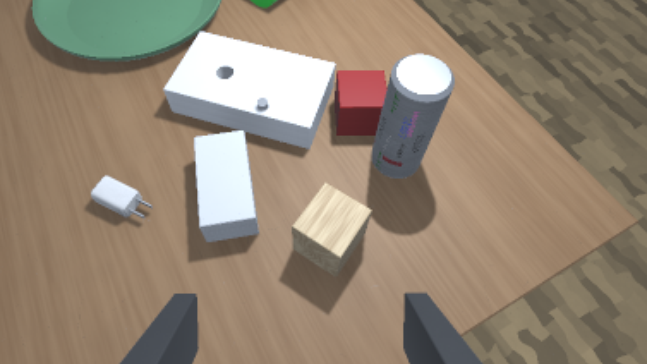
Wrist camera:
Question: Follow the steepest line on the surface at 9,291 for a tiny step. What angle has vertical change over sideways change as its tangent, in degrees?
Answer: 0

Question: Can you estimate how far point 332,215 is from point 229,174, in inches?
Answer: 4.4

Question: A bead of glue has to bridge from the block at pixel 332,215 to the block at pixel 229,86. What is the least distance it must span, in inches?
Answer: 2.9

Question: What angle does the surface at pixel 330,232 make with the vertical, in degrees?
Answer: 90

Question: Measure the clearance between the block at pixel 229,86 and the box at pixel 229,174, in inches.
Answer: 0.9

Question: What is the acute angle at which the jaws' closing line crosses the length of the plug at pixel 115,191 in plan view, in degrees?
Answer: 27

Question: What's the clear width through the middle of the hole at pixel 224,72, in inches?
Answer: 0.8

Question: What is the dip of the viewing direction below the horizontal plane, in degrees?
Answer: 61

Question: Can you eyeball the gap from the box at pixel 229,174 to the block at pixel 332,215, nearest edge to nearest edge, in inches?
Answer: 1.5

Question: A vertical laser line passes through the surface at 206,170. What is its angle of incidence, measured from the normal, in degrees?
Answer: 0

